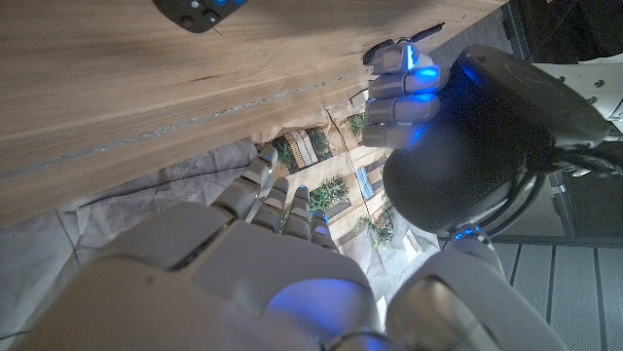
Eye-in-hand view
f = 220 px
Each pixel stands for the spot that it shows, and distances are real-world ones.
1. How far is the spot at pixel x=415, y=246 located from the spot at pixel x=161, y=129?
About 107.1 centimeters apart.
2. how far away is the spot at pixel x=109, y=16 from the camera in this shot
It's about 12.8 centimeters away.
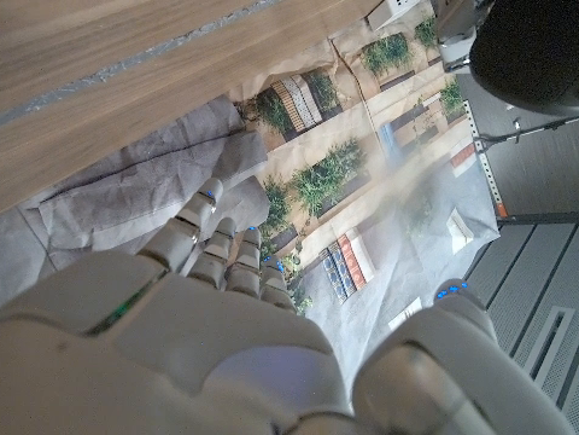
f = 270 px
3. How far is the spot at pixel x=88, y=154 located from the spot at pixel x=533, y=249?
About 244.7 centimeters apart.
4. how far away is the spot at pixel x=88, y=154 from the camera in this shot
It's about 39.5 centimeters away.
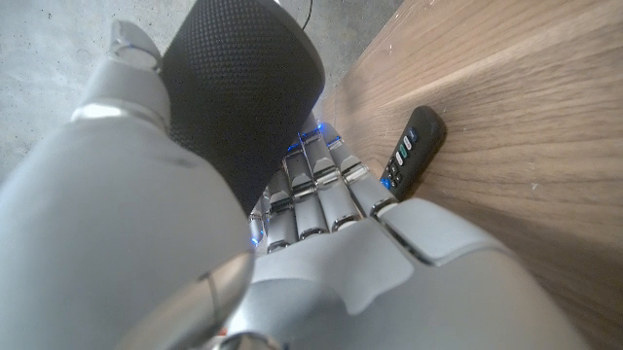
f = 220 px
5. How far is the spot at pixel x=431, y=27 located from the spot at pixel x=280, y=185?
About 22.4 centimeters apart.
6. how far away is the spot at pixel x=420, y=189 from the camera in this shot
It's about 22.6 centimeters away.
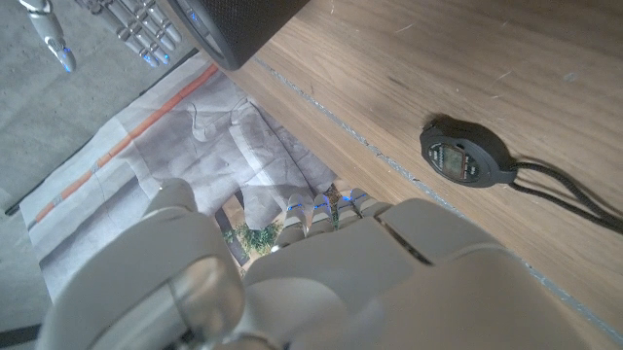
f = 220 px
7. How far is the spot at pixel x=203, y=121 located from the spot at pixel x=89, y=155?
About 44.0 centimeters apart.
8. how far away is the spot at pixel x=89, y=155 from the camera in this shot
It's about 77.8 centimeters away.
